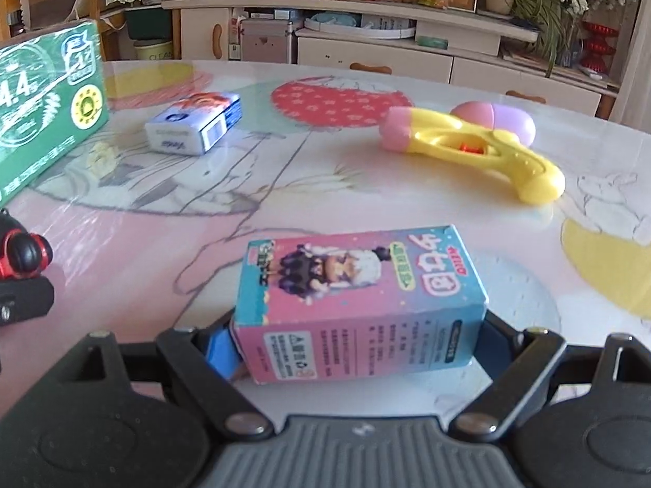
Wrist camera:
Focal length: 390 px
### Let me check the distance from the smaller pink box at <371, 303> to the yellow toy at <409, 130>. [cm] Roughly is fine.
about 17 centimetres

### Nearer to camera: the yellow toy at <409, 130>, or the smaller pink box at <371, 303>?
the smaller pink box

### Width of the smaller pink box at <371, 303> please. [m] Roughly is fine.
about 0.04 metres

